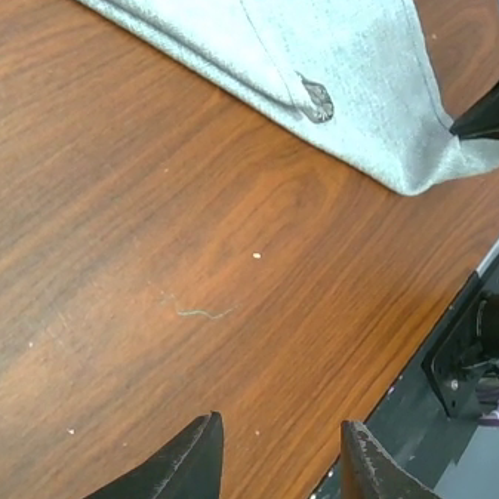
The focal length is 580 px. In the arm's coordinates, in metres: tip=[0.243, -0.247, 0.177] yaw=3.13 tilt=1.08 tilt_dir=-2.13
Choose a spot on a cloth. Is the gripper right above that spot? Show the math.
Cloth: at (320, 49)
Going straight down, the gripper lands at: (36, 384)
Gap right in the image ≈ 0.184 m
Gap up in the image ≈ 0.221 m
Image right, in the arm's axes = (cos(yaw), sin(yaw)) = (cos(3.13), sin(3.13)) = (-1.000, 0.012)
Image up, in the arm's axes = (-sin(yaw), cos(yaw)) = (-0.012, -1.000)
Move = gap right × image right + gap up × image up = 0.184 × (-1.000, 0.012) + 0.221 × (-0.012, -1.000) = (-0.187, -0.219) m
New position = tip + move = (0.243, -0.247) + (-0.187, -0.219) = (0.056, -0.466) m
Length of the move = √((-0.187)² + (-0.219)²) = 0.288 m
Lined up (within 0.02 m)? 0.288 ≥ 0.02, so no
